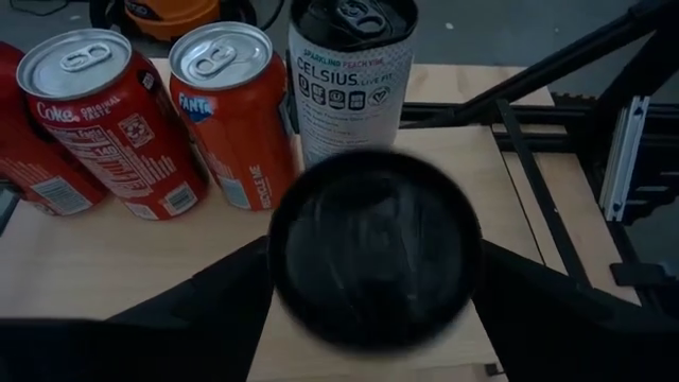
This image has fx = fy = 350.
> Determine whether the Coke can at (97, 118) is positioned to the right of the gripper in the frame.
No.
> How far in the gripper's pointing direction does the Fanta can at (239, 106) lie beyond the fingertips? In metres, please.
0.085 metres.
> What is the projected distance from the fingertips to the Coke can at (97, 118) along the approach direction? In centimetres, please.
7.8 centimetres.
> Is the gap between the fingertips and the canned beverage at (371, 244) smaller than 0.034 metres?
Yes.
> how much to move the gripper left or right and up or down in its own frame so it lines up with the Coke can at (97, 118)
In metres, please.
Left 0.134 metres / up 0.033 metres.
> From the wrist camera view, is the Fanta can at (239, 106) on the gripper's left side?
Yes.
